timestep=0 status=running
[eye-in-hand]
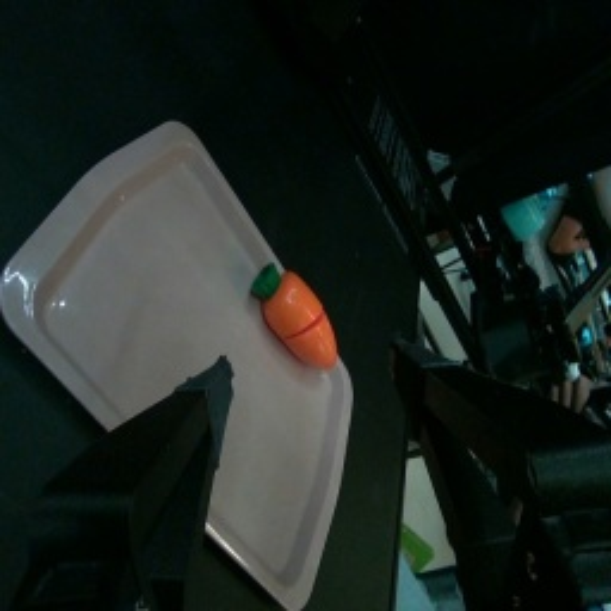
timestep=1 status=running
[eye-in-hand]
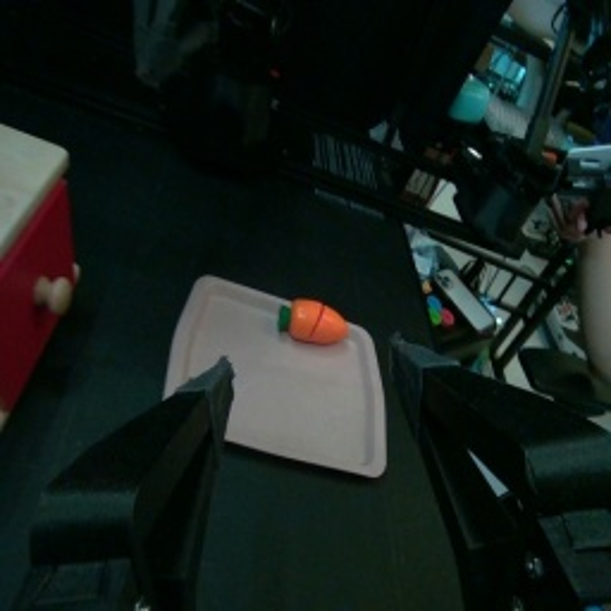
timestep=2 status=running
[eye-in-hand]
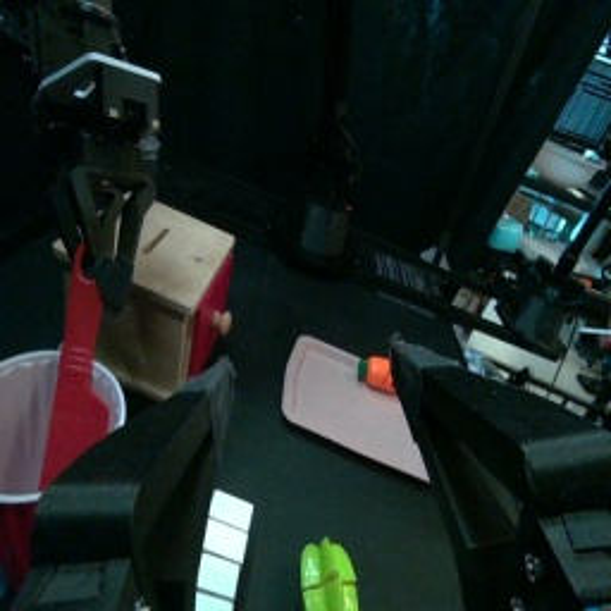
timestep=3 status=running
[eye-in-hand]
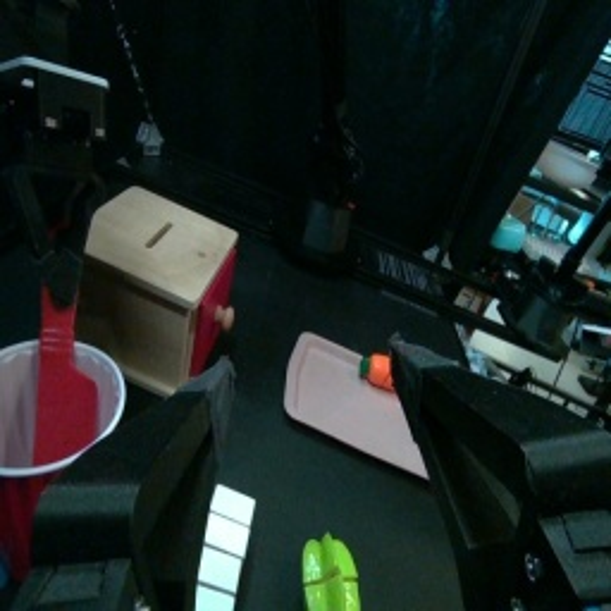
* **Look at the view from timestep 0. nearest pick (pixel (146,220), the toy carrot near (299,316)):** pixel (146,220)
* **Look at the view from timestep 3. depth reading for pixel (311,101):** 37 inches
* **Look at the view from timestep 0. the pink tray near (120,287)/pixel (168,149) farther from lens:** pixel (168,149)
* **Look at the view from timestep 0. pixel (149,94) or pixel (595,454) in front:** pixel (595,454)
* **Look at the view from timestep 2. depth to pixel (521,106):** 36 inches
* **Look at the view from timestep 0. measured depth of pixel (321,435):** 13 inches
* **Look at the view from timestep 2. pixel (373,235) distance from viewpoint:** 41 inches
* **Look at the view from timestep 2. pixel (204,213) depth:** 32 inches
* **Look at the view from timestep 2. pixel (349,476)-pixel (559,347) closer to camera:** pixel (349,476)
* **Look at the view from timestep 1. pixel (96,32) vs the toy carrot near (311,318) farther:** pixel (96,32)
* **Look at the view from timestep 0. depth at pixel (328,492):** 12 inches
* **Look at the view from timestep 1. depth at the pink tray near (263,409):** 15 inches
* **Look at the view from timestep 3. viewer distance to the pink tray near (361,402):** 21 inches
